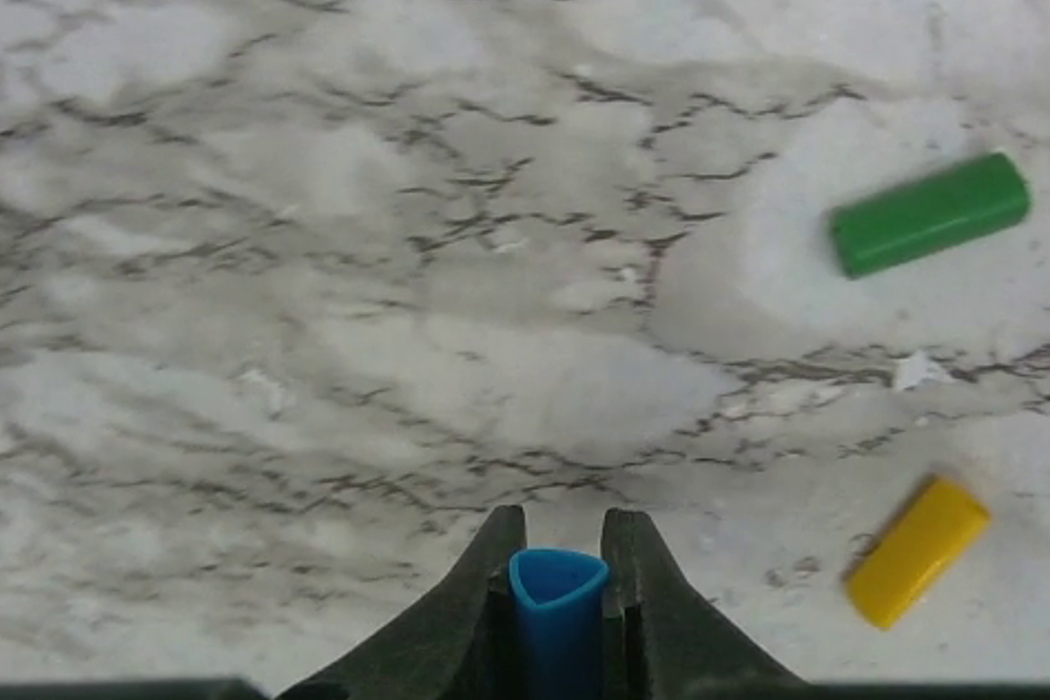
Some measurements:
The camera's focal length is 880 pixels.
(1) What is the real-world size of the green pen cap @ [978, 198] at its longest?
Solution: approximately 3.1 cm
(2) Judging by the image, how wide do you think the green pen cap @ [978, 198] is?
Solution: approximately 1.2 cm
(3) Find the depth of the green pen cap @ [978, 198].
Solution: approximately 14.2 cm
